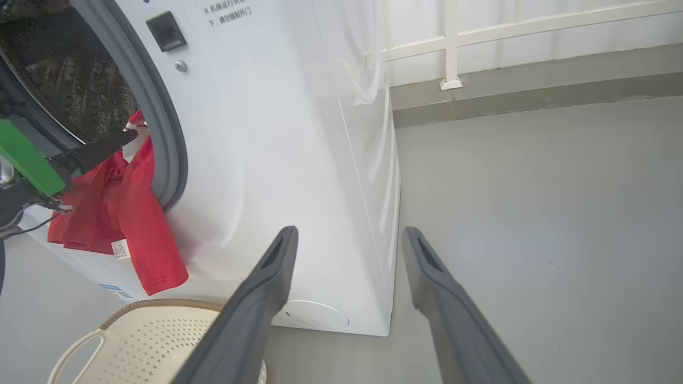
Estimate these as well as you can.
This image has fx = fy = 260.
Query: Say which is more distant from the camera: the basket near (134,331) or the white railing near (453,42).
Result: white railing
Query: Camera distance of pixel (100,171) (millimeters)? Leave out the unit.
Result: 327
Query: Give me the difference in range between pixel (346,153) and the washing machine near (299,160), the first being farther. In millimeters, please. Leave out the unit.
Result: 29
